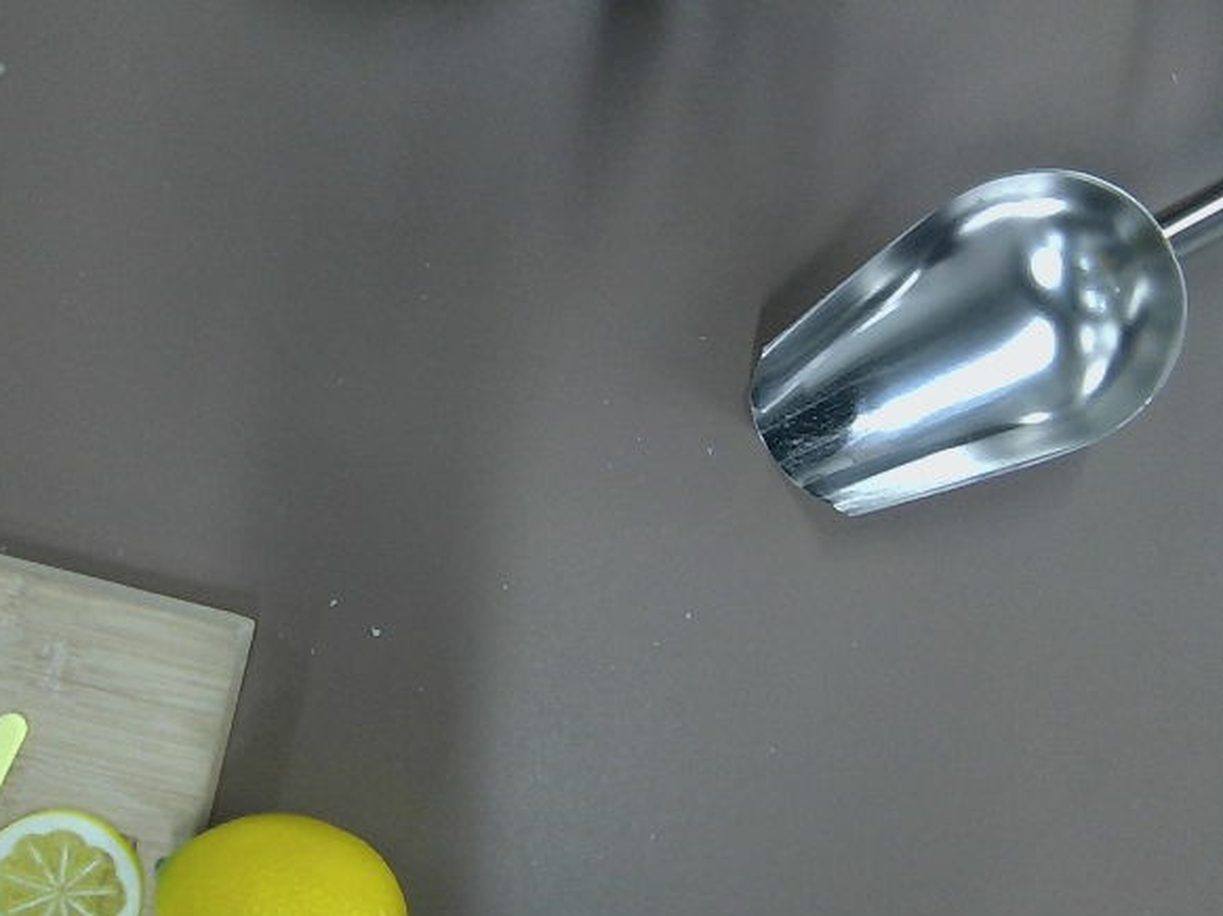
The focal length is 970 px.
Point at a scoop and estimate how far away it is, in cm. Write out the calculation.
Location: (969, 350)
Edges: (995, 179), (1083, 444)
Size in the image = sqrt((1083 - 995)^2 + (444 - 179)^2) = 279 px
Actual size: about 9.9 cm
Distance from the camera = focal length * actual size / size in the image = 970 * 9.9 / 279 = 34.4 cm
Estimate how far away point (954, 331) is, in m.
0.343
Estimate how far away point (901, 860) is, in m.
0.378
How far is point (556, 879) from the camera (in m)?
0.375
